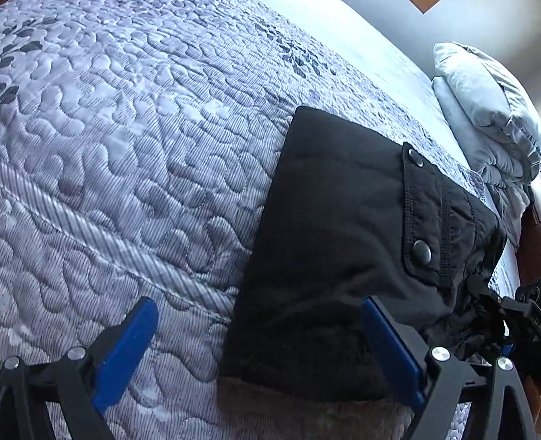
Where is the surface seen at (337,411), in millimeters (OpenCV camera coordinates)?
(57, 155, 170)

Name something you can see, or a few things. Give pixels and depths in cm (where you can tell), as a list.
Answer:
- grey pillow (489, 110)
- grey quilted bed (94, 153): 14.5 cm

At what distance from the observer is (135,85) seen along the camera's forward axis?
0.604ft

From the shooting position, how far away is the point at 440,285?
6.21 inches

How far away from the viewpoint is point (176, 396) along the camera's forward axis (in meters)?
0.12

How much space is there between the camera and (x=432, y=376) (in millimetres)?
63

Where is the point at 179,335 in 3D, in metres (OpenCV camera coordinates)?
(-0.053, 0.067, 0.138)

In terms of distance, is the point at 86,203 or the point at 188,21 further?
the point at 188,21

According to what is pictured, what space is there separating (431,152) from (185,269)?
0.69m

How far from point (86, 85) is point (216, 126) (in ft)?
0.40

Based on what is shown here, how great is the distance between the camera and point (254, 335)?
5.40 inches

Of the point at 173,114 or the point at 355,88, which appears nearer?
the point at 173,114

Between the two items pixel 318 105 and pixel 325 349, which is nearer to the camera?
pixel 325 349

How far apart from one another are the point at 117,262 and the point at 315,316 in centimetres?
11.9

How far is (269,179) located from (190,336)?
13.6 centimetres

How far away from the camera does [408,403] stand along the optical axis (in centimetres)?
6.3

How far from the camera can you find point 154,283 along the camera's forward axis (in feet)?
0.47

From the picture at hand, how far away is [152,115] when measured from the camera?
0.593 feet
